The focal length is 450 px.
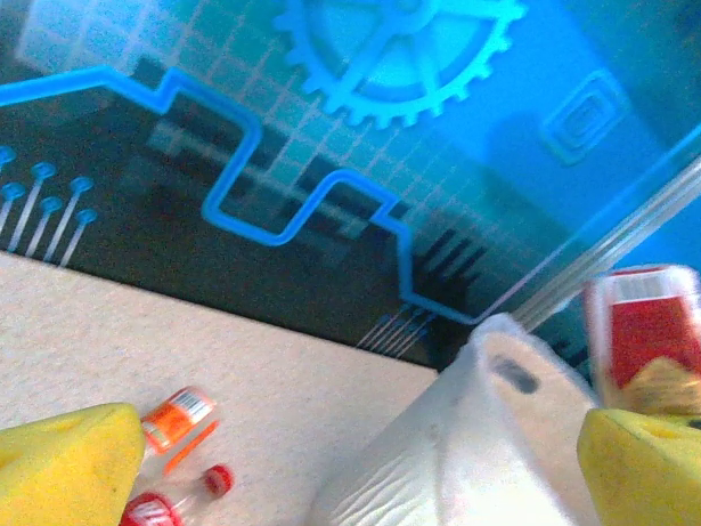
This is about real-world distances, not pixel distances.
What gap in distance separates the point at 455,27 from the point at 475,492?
472mm

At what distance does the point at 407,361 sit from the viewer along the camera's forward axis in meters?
0.93

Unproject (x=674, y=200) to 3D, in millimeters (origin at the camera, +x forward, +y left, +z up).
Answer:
(753, -558, 108)

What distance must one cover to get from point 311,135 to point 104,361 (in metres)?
0.36

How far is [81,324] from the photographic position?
0.52 m

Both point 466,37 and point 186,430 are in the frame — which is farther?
point 466,37

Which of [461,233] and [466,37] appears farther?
[461,233]

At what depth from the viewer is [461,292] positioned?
0.83 m

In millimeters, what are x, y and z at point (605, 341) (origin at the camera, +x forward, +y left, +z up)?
(290, -169, -52)

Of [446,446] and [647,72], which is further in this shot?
[647,72]

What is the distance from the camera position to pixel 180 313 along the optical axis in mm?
627

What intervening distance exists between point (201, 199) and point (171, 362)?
0.21 metres

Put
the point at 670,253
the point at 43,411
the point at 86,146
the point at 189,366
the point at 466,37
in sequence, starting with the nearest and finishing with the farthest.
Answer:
1. the point at 43,411
2. the point at 86,146
3. the point at 466,37
4. the point at 189,366
5. the point at 670,253

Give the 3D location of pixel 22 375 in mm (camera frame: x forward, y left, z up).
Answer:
(436, 325, -112)

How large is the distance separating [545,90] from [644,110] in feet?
0.63

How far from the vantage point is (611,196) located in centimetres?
76.2

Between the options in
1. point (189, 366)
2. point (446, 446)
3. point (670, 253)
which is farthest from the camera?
point (670, 253)

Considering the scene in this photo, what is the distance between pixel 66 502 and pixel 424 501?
1.221 ft

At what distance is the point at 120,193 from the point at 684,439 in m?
0.56

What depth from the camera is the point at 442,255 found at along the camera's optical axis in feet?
2.44

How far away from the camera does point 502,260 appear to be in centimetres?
79.8

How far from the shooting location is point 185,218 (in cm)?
56.2

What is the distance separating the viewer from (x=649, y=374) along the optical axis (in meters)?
0.27
